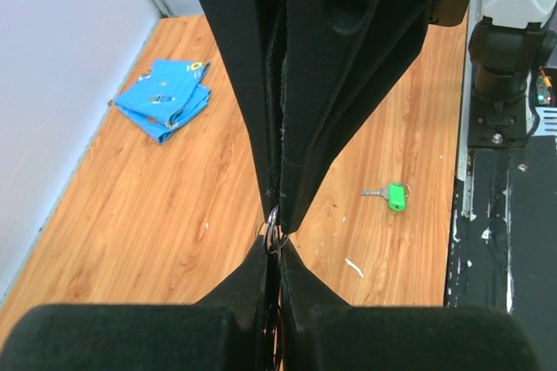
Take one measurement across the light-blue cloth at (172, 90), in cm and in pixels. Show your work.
True size ≈ 18.9 cm
Endpoints: (137, 125), (202, 62)
Apparent size = √((202 - 137)² + (125 - 62)²) = 91 px
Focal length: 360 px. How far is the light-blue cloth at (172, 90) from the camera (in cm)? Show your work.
Distance = focal length × true size / apparent size = 360 × 18.9 / 91 = 74.8 cm
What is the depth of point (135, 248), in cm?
60.3
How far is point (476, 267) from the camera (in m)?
0.432
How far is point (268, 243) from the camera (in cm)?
12.7
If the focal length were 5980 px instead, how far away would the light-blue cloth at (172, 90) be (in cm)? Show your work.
Distance = focal length × true size / apparent size = 5980 × 18.9 / 91 = 1242.0 cm
